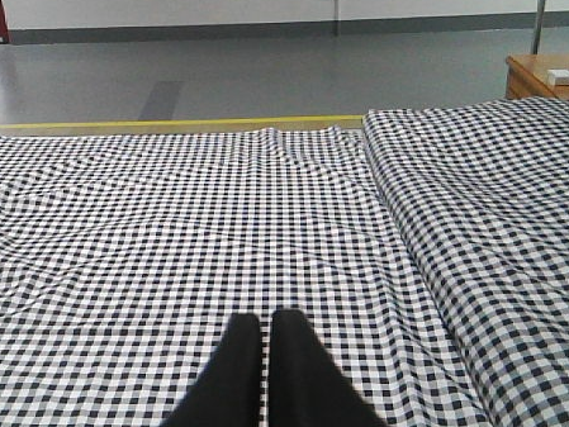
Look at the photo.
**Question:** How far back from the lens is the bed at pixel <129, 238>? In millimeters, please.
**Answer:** approx. 1046 mm

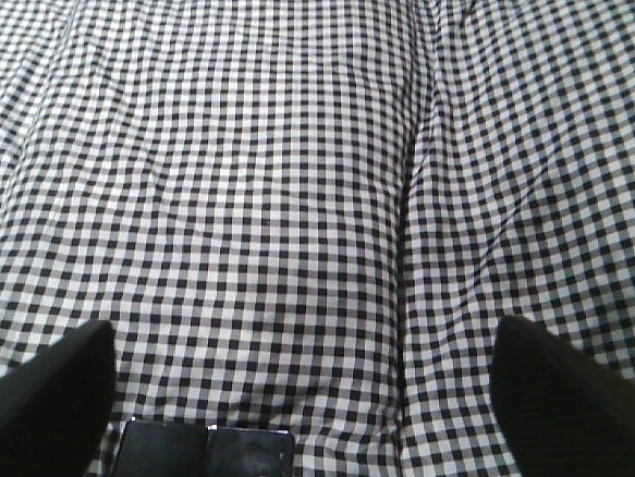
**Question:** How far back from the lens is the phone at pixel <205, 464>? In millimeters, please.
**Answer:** approx. 520 mm

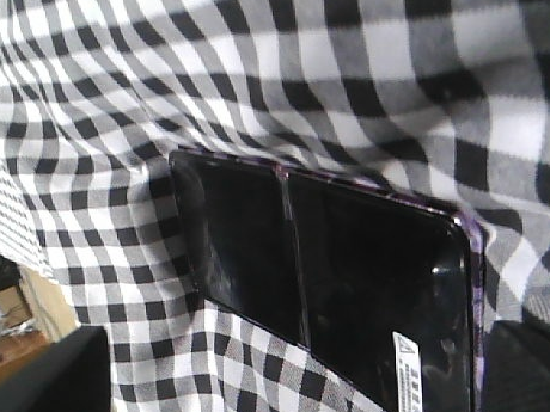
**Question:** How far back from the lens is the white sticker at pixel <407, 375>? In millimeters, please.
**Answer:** approx. 156 mm

